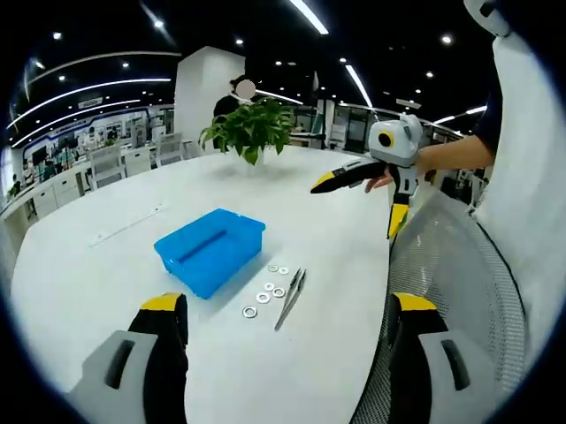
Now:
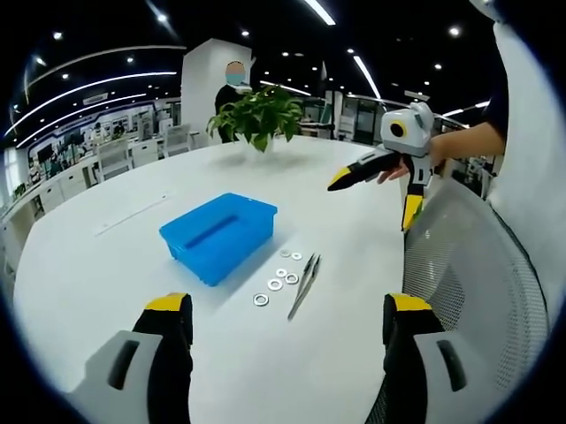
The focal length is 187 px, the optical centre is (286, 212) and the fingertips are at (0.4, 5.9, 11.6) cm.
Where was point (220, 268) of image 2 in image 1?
[212, 282]
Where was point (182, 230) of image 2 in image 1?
[175, 244]
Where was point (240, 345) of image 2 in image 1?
[232, 354]
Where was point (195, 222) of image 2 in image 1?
[188, 237]
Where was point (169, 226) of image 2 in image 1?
[163, 241]
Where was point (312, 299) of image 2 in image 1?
[298, 311]
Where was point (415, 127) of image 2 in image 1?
[403, 138]
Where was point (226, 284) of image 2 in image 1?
[218, 297]
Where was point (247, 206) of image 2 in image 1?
[236, 222]
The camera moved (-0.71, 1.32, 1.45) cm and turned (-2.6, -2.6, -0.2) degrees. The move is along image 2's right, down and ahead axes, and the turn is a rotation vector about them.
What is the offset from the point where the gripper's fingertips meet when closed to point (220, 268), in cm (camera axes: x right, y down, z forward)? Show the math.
In image 1: (212, 282)
Lens distortion: too large to triangulate
Estimated depth ≈ 22.4 cm
Right of the camera ≈ -8.6 cm
Down from the camera ≈ 7.3 cm
Offset = (right, down, depth) - fingertips = (-8.6, 7.3, 22.4) - (0.4, 5.9, 11.6) = (-9.0, 1.4, 10.8) cm
If I closed now, would that point be between the fingertips? no
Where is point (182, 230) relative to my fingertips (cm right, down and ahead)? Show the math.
In image 1: (175, 244)
Lens distortion: too large to triangulate
Estimated depth ≈ 27.8 cm
Right of the camera ≈ -17.5 cm
Down from the camera ≈ 2.9 cm
Offset = (right, down, depth) - fingertips = (-17.5, 2.9, 27.8) - (0.4, 5.9, 11.6) = (-17.9, -3.0, 16.2) cm
If I closed now, would that point be between the fingertips? no
